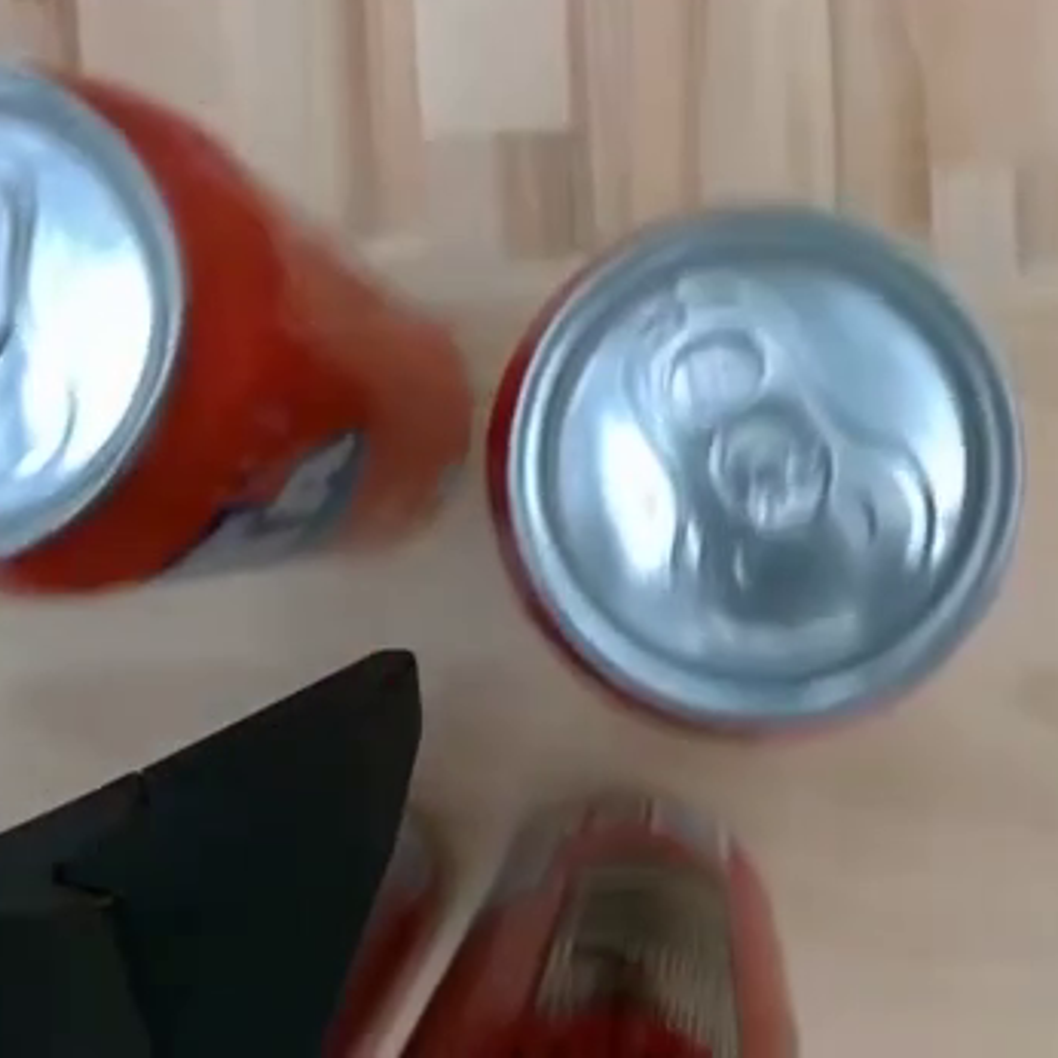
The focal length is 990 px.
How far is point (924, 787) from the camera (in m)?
0.229
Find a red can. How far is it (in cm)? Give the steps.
Pixel: (71, 386)
Edge pixels: (90, 81), (90, 588)
Span in the image = 588 - 81 = 507 px
Real span ≈ 5.8 cm
Distance = focal length * real span / span in the image = 990 * 5.8 / 507 = 11.3 cm
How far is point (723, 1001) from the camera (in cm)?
13.0
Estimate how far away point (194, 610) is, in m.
0.228
